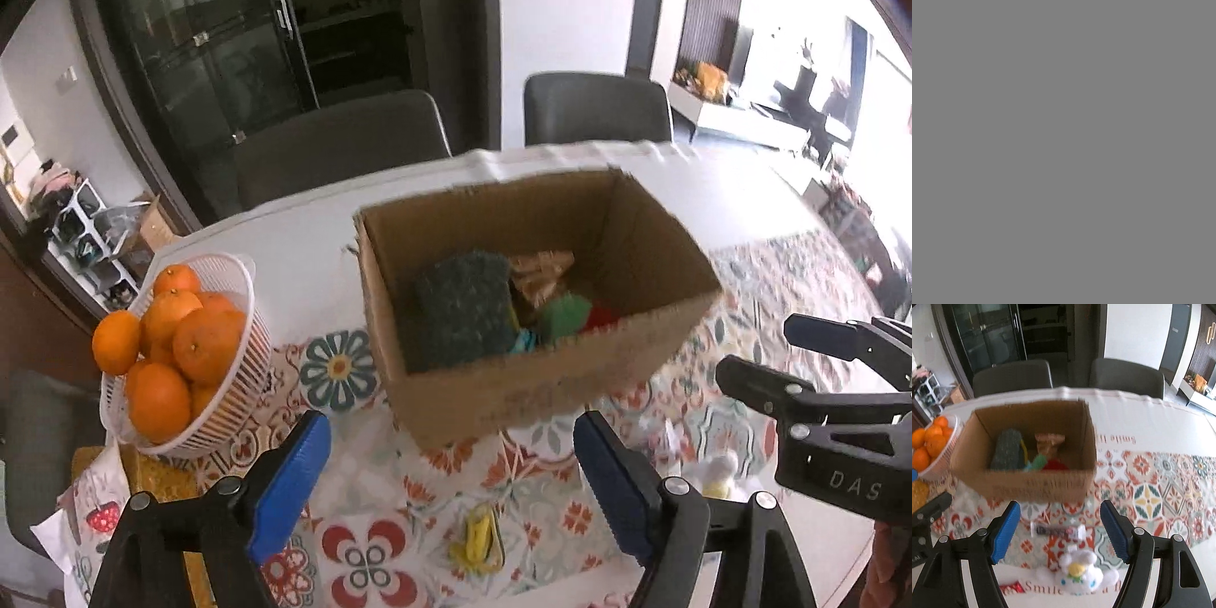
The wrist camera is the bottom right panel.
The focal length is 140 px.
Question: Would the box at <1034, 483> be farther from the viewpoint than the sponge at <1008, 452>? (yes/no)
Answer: no

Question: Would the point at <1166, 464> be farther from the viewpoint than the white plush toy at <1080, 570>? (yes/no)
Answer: yes

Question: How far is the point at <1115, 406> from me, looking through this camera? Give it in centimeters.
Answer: I'd say 47.2 centimeters.

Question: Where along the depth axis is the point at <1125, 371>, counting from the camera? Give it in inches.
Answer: Depth: 20.1 inches.

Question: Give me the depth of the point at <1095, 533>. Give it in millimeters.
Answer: Around 263 millimeters.

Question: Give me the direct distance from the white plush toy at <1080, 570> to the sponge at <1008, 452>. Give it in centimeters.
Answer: Around 25.8 centimeters.

